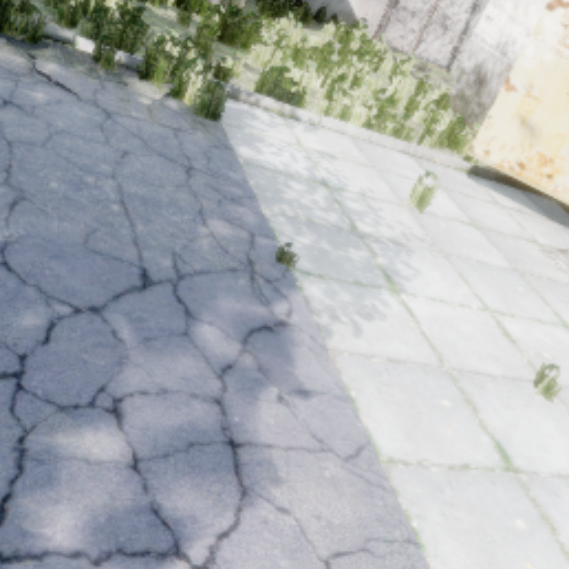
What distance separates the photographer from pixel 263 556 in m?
3.05

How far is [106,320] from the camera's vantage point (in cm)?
407

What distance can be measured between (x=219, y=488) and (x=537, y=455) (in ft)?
7.70

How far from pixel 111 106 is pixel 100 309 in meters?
3.47

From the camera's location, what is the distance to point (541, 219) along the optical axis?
9680 millimetres

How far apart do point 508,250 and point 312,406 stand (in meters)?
4.69

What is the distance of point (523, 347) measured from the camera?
19.4 feet

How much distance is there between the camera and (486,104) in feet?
42.4

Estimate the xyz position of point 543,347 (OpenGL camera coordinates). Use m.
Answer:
(2.28, -0.56, -6.07)

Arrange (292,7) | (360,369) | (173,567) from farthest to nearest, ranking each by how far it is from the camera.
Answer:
(292,7), (360,369), (173,567)

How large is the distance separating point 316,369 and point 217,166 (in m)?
2.94

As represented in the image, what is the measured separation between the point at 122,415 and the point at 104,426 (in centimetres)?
13

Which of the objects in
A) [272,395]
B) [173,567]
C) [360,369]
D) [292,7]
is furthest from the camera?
[292,7]

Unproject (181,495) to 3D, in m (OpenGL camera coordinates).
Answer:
(-0.46, -0.96, -3.18)

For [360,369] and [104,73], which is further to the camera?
[104,73]

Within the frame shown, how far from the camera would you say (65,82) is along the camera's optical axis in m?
6.97

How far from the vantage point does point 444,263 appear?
686 cm

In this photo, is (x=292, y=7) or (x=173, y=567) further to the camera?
(x=292, y=7)

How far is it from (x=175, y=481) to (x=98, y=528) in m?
0.45

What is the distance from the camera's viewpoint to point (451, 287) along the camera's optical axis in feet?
21.0

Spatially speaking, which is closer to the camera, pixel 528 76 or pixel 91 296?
pixel 91 296

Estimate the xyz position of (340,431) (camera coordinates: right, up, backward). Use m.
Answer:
(0.33, -0.85, -4.00)

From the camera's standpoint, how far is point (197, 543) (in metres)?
2.98
